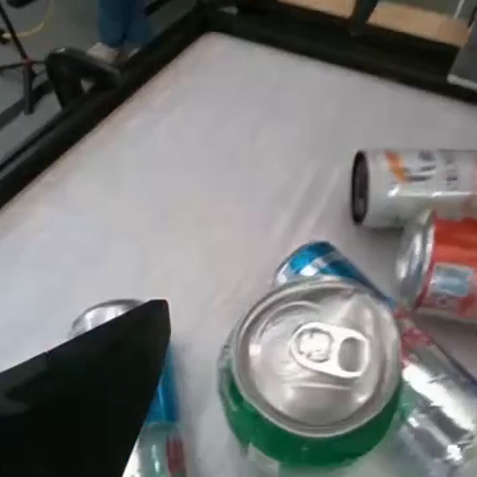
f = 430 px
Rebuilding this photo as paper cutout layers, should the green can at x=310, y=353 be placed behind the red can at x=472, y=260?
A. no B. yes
A
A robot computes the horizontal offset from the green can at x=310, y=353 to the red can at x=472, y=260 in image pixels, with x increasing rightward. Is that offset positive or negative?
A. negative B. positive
B
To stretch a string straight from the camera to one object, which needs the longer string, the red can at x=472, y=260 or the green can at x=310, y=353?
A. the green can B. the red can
B
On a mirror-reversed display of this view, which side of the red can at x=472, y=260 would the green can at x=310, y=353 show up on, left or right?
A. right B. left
A
